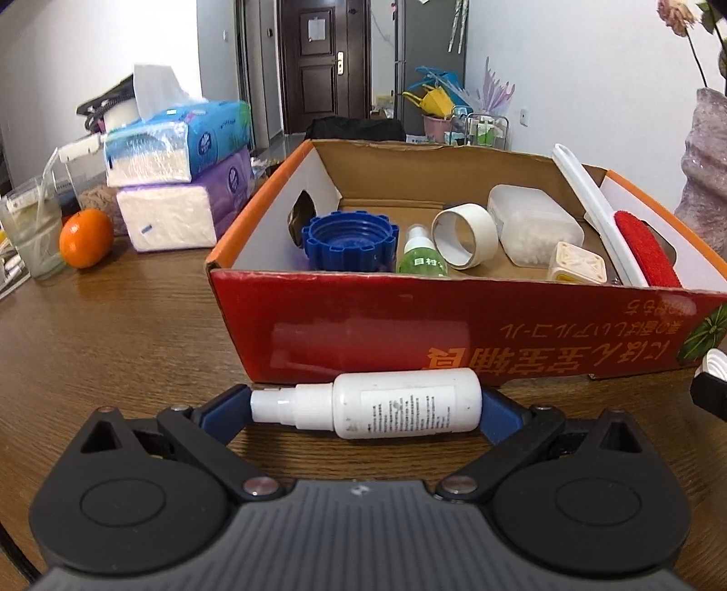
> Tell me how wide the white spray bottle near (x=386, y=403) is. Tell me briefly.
roughly 2.7 centimetres
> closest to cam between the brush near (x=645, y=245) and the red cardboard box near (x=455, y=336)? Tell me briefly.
I'd say the red cardboard box.
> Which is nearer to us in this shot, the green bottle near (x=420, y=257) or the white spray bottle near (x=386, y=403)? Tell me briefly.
The nearer one is the white spray bottle.
